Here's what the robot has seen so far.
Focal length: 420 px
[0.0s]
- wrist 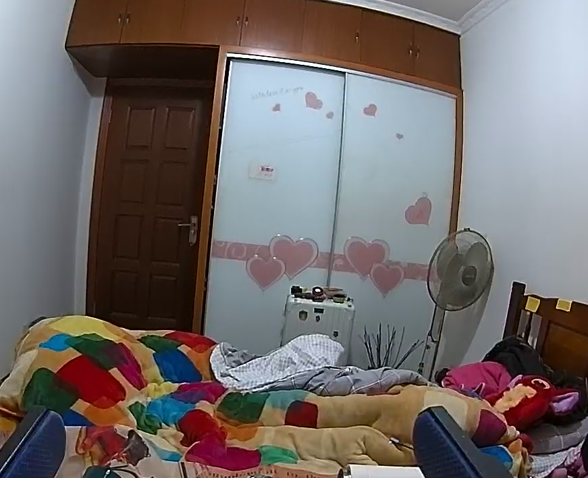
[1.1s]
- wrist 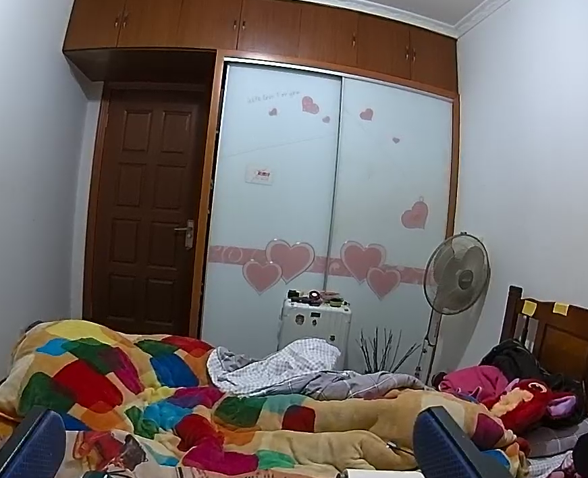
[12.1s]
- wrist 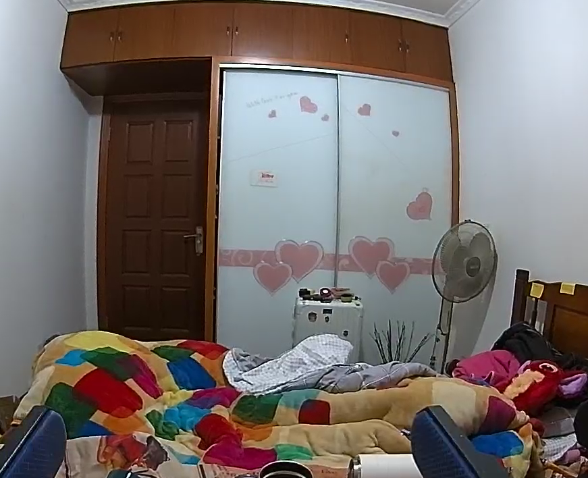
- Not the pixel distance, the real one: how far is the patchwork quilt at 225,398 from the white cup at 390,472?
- It comes to 0.64 m.
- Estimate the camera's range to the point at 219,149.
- That's 2.41 m.
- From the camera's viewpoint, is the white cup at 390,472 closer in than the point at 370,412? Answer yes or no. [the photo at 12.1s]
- Yes.
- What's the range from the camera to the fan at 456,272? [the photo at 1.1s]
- Approximately 2.00 m.
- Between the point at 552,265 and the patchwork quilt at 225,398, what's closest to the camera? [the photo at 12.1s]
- The patchwork quilt at 225,398.
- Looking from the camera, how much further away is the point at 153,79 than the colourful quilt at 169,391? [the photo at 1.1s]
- The point at 153,79 is farther by 1.75 m.
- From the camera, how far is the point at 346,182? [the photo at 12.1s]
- I'd say 2.50 m.
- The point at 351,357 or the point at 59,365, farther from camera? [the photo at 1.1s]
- The point at 351,357.
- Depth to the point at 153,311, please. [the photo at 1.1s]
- I'd estimate 2.92 m.
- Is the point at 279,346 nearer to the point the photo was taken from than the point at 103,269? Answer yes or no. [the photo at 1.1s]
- Yes.
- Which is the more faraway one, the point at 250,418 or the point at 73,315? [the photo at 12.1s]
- The point at 73,315, it's more distant.
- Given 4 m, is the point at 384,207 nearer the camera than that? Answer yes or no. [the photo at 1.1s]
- Yes.
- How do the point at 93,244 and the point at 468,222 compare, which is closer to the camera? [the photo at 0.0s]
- the point at 468,222
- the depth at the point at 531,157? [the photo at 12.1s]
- The depth is 1.79 m.
